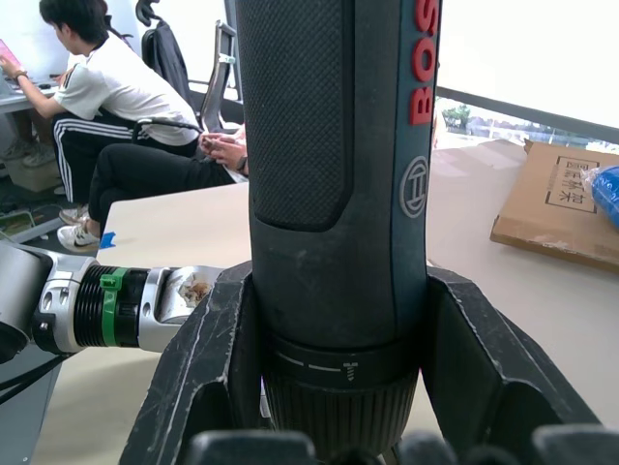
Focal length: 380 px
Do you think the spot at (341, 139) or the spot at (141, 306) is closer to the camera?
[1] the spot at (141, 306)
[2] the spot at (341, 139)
2
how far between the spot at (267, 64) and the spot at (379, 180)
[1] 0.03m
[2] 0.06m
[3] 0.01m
1
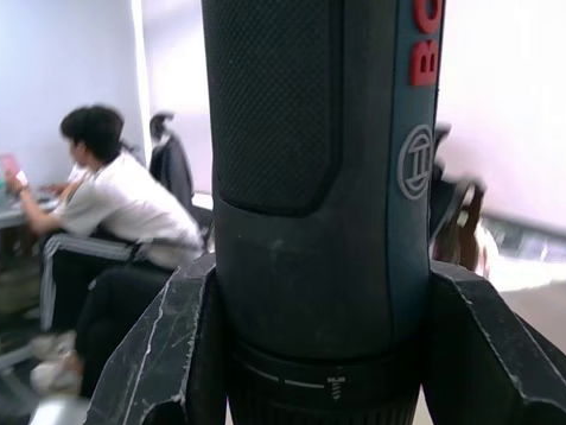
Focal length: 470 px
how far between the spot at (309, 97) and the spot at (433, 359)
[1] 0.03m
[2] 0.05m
2
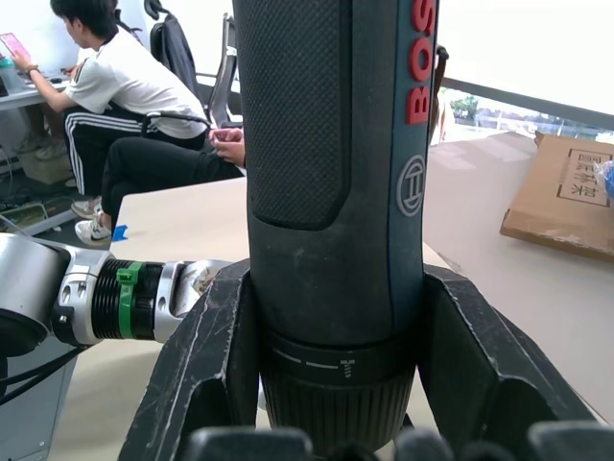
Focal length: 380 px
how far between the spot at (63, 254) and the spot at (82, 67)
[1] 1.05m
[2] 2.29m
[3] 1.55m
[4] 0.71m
3
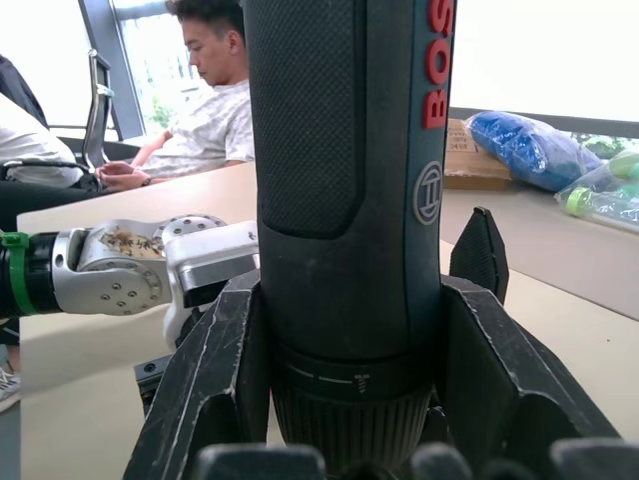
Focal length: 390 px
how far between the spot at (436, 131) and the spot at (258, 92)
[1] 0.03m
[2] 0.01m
1
